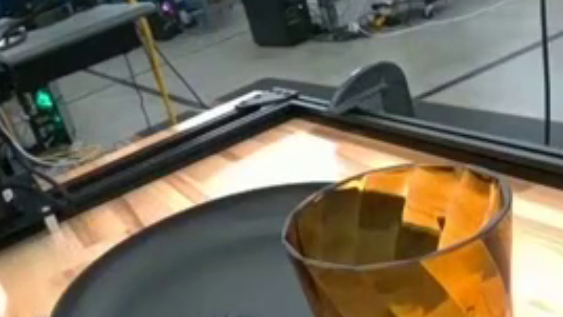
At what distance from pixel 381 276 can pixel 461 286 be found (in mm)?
30

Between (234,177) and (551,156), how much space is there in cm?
29.7

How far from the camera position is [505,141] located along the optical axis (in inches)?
22.21

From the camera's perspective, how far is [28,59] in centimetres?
107.6

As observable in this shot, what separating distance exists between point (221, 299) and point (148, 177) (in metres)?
0.315

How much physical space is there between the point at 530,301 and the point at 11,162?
1.788ft

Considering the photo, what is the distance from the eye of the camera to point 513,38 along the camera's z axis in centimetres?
390.5

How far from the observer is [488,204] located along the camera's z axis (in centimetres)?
29.3

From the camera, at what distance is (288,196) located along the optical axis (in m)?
0.556

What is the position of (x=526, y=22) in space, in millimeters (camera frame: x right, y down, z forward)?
(1318, -739, 4115)

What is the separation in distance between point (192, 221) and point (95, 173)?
0.875 ft

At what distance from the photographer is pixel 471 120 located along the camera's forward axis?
9.822 ft

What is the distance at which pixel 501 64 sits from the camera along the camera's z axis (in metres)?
3.594

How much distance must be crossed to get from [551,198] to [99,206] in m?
0.441

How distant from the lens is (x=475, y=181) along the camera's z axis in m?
0.300

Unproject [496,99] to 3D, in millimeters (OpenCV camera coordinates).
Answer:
(905, -243, 3163)

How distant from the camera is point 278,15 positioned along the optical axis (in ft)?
17.160

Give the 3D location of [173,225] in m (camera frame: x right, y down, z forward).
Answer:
(-0.090, 0.056, 0.554)
